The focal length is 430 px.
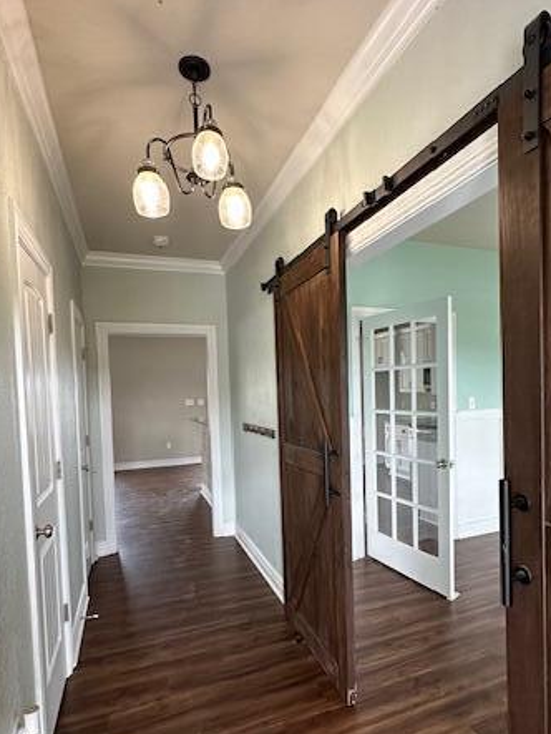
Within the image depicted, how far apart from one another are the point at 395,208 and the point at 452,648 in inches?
90.4

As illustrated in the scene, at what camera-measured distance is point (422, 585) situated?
115 inches

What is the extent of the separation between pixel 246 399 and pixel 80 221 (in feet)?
6.02

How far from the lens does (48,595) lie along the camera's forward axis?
1.88m

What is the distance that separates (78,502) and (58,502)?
2.94ft

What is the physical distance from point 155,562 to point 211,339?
2162 millimetres

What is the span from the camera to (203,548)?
398 centimetres

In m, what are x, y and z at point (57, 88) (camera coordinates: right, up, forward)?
(-0.91, 1.15, 1.99)

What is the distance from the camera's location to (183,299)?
4370 millimetres

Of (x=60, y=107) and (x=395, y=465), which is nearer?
(x=60, y=107)

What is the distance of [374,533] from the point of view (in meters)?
3.47

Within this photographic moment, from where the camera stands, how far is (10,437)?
144 centimetres

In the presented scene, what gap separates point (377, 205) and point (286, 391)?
1.28 metres

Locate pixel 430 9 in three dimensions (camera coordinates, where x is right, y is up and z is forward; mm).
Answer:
(492, 1108, 1441)

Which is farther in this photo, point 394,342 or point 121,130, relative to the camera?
point 394,342

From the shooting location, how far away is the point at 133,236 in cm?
368

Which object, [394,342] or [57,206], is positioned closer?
[57,206]

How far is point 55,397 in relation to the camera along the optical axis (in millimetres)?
2294

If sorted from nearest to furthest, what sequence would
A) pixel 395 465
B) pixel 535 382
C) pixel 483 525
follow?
pixel 535 382 → pixel 395 465 → pixel 483 525

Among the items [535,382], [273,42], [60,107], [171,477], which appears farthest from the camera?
[171,477]

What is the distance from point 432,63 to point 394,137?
249 millimetres

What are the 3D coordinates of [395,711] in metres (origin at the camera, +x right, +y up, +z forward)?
(0.55, -1.57, 1.78)

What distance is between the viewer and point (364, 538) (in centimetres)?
354
